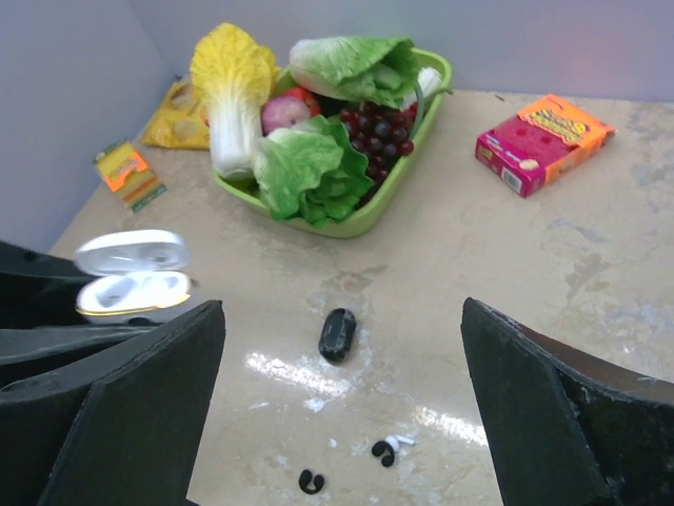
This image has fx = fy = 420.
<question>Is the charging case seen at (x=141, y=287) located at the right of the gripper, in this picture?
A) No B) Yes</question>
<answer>A</answer>
